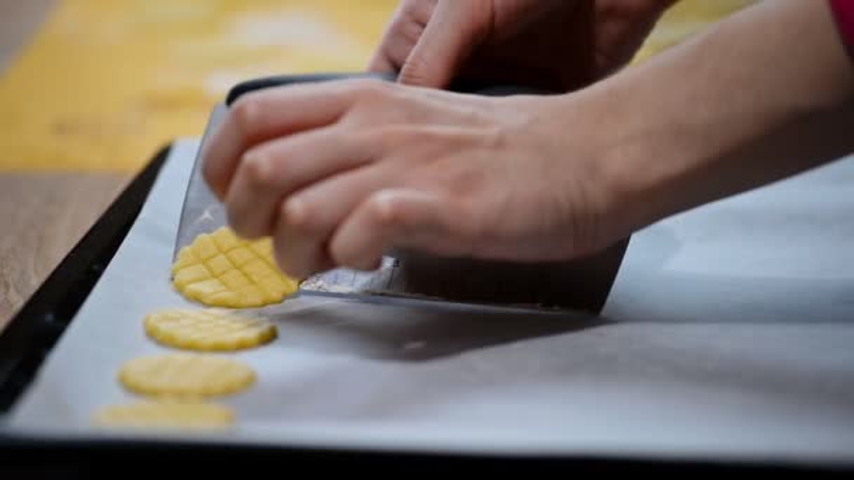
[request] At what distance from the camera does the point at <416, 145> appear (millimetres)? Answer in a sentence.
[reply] From the lens, the point at <416, 145> is about 494 millimetres away.
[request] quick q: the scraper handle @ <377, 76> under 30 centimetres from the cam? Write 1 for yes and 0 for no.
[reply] 0
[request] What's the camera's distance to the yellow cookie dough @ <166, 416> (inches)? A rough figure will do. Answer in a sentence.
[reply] The estimated depth of the yellow cookie dough @ <166, 416> from the camera is 18 inches.
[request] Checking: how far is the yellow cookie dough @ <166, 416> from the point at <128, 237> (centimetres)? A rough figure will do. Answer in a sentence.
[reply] The 3D distance between the yellow cookie dough @ <166, 416> and the point at <128, 237> comes to 17 centimetres.
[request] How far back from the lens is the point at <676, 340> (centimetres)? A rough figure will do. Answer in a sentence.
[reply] From the viewpoint of this photo, the point at <676, 340> is 52 centimetres away.
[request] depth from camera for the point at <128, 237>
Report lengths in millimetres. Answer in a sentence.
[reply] The distance from the camera to the point at <128, 237> is 606 millimetres.
